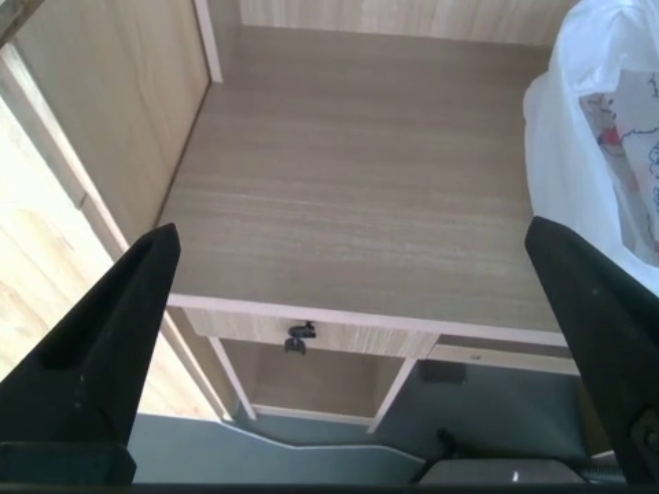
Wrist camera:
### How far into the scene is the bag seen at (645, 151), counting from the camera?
~527 mm.

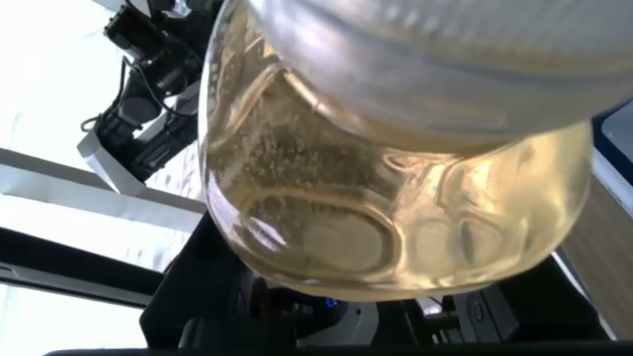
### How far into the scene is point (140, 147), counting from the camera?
~517 mm.

